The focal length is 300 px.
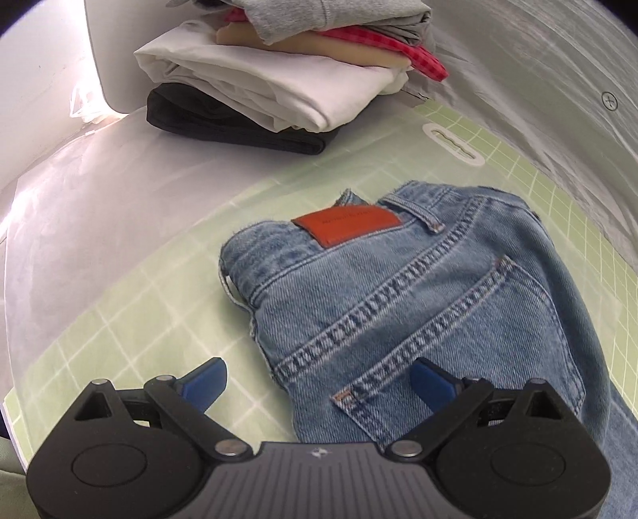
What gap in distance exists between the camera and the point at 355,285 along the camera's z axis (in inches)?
5.82

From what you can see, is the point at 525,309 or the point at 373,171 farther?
the point at 373,171

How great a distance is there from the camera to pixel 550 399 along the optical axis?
72 millimetres

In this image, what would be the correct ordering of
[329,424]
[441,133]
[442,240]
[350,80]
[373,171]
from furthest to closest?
[441,133] → [373,171] → [350,80] → [442,240] → [329,424]

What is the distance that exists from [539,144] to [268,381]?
19.83 inches

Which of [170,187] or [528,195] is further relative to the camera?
[528,195]

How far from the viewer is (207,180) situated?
9.75 inches

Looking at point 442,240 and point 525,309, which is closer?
point 525,309

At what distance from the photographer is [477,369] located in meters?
0.140

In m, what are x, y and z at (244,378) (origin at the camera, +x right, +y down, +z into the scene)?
(-0.045, 0.049, 0.171)

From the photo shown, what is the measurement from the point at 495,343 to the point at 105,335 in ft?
0.812

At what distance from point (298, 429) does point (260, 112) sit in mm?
253

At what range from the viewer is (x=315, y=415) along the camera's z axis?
14.0cm

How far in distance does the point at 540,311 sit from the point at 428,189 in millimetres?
121

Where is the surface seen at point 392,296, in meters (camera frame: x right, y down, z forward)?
(0.036, 0.000, 0.146)

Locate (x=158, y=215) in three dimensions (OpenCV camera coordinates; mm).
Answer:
(-137, -68, 223)

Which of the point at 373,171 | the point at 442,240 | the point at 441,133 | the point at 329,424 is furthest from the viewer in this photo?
the point at 441,133

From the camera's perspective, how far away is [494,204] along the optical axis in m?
0.171

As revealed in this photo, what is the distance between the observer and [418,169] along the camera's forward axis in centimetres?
29.1

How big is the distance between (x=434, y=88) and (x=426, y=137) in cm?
16.7

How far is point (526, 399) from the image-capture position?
0.074 meters

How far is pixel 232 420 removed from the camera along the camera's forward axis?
6.23 inches

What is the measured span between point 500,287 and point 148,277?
9.34 inches
